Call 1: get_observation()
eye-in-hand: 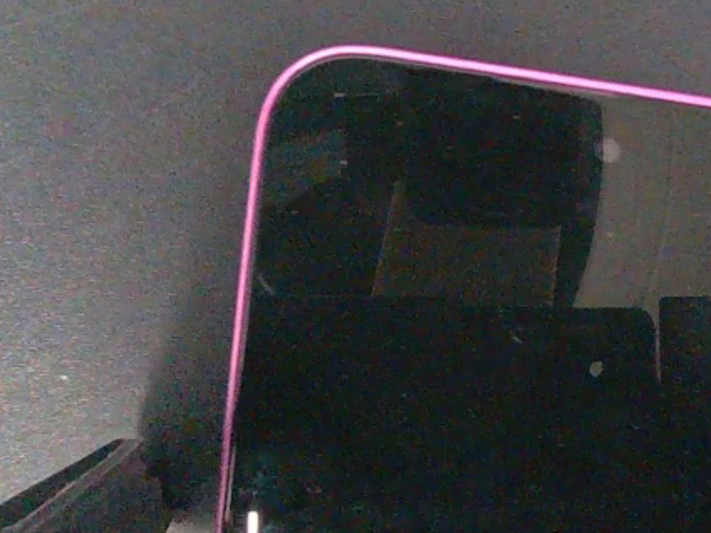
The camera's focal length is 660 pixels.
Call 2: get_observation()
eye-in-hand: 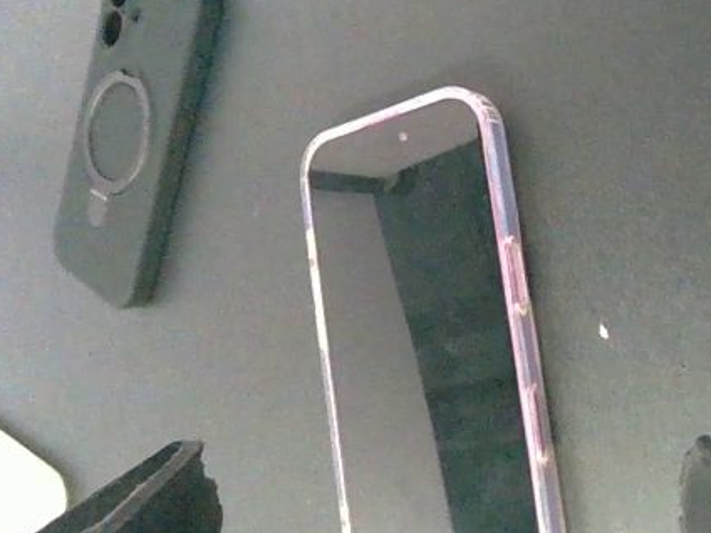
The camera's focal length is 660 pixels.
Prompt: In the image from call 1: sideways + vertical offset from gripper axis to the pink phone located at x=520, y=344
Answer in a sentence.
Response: In the plane perpendicular to the gripper's axis, the tool must move to align with the pink phone located at x=520, y=344 by 0.9 cm right and 2.1 cm up.

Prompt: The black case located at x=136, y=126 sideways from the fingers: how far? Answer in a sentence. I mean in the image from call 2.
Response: Measured sideways from the fingers, the position of the black case located at x=136, y=126 is 13.4 cm left.

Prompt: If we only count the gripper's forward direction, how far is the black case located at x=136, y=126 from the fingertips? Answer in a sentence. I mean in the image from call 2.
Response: The gripper's remaining advance to be level with the black case located at x=136, y=126 is 20.2 cm.

